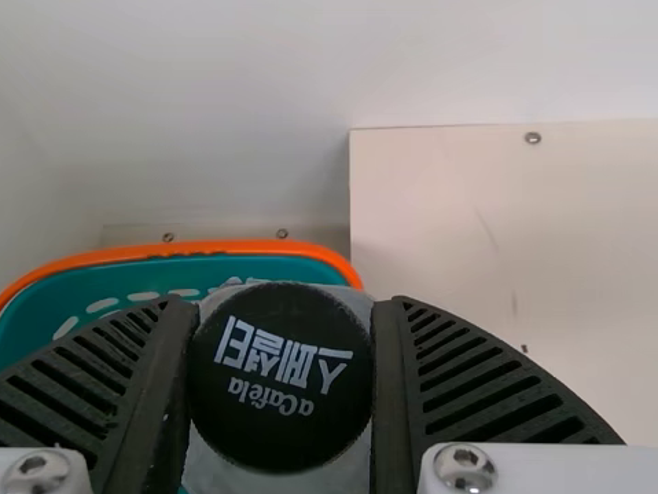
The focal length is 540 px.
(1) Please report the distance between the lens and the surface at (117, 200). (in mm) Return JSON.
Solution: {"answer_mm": 613}
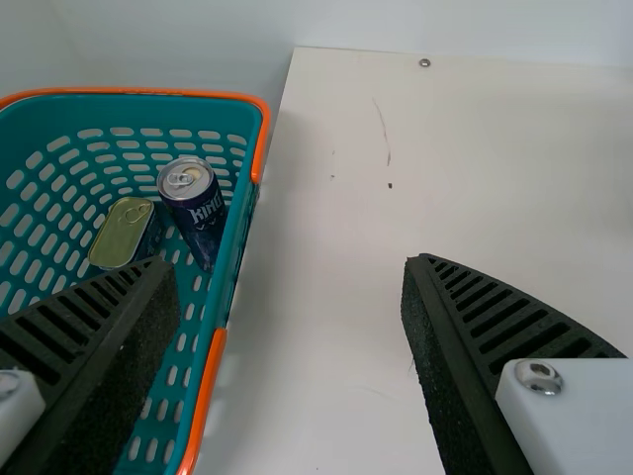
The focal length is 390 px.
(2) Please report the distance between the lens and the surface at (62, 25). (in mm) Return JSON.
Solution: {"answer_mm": 516}
